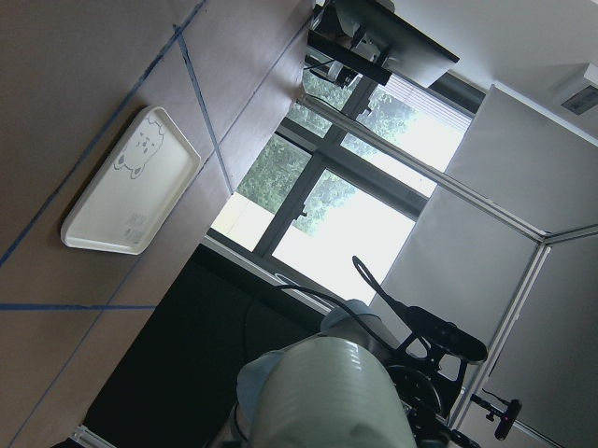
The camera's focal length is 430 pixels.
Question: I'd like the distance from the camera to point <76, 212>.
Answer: ~0.545m

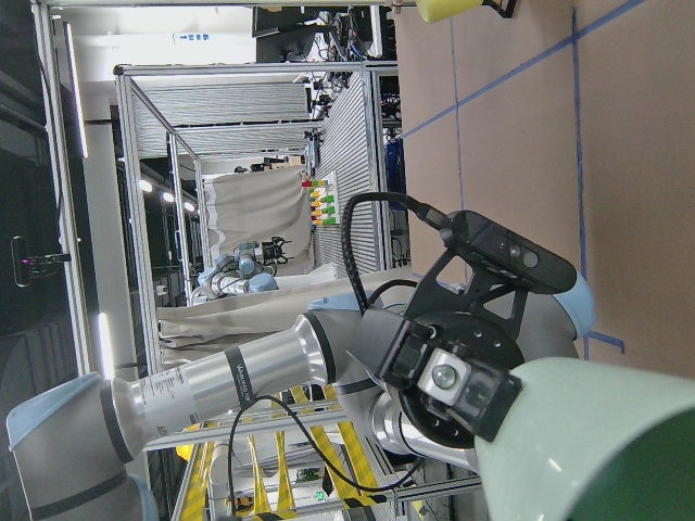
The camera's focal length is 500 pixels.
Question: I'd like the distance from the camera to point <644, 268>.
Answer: ~0.585m

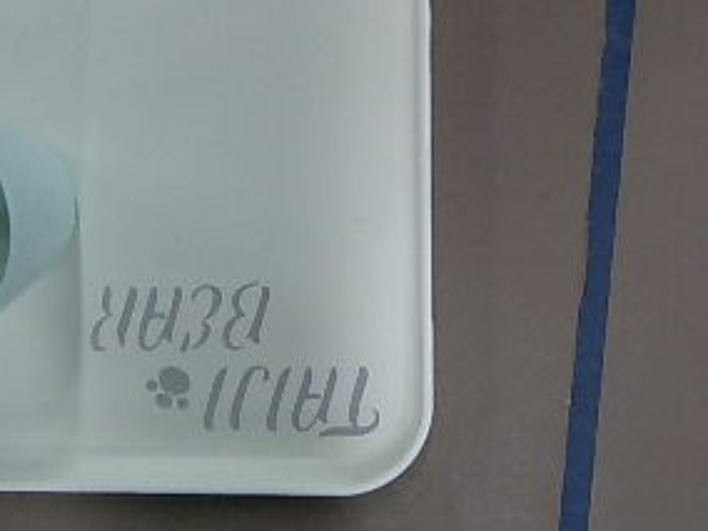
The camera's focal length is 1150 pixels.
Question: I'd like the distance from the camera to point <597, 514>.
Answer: ~0.415m

